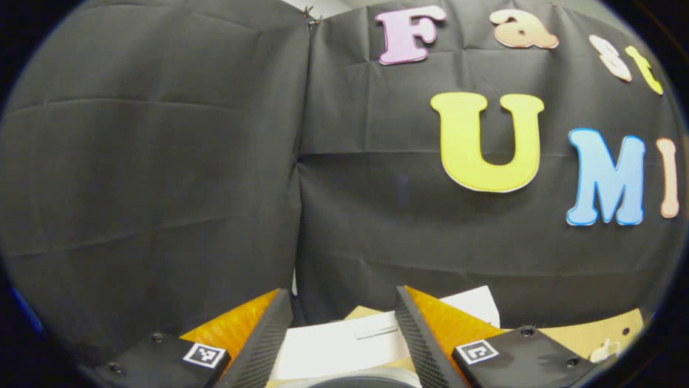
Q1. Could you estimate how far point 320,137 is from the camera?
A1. 86.6 centimetres

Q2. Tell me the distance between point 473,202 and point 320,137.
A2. 59.4 centimetres

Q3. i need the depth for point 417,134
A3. 67.2 centimetres

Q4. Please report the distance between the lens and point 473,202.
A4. 59.4 centimetres

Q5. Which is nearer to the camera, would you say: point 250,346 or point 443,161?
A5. point 250,346

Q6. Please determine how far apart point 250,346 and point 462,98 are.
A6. 75.7 centimetres

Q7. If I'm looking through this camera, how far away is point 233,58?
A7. 62.9 centimetres

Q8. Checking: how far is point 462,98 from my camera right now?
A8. 58.6 centimetres

